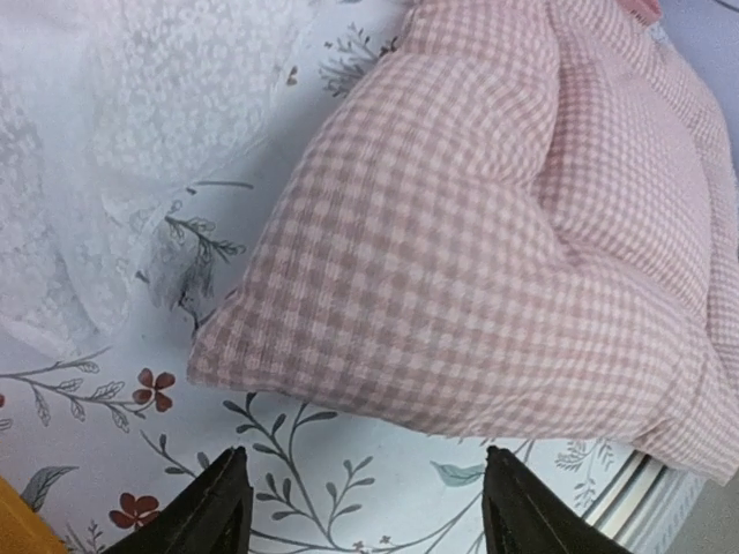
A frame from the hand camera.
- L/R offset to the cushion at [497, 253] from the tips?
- Right: 3.5 cm
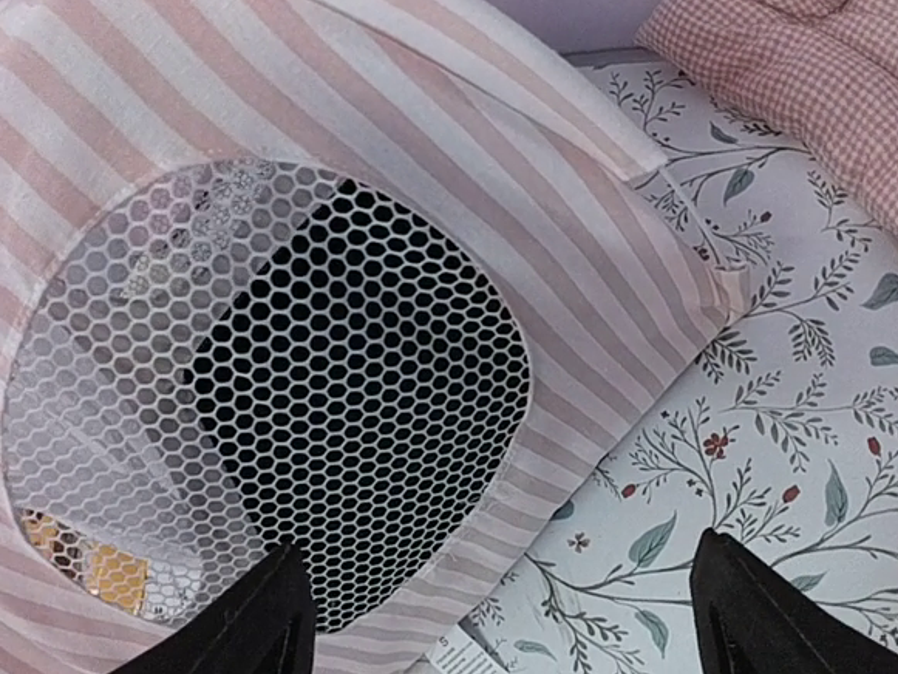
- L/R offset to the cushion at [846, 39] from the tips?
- Right: 23.0 cm
